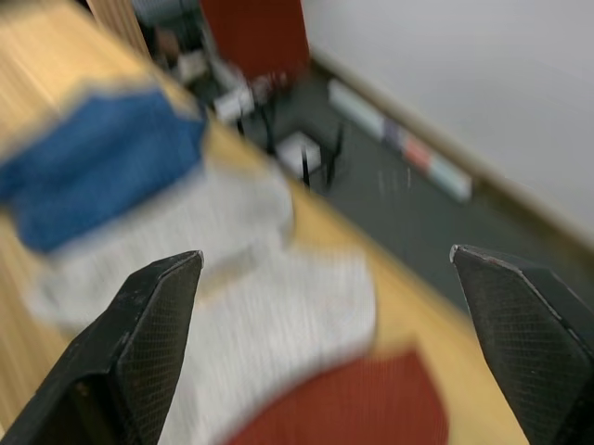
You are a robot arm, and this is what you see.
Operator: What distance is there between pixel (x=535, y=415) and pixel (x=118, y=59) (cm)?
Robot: 55.0cm.
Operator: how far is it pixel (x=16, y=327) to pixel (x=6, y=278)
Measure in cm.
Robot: 4.7cm.
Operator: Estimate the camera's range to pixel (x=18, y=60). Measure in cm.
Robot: 46.7cm.
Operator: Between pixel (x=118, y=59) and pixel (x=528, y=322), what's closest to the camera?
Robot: Pixel (x=528, y=322).
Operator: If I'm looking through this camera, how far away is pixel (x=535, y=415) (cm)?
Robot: 6.9cm.
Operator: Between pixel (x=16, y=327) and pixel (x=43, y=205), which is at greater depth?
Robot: Pixel (x=43, y=205).
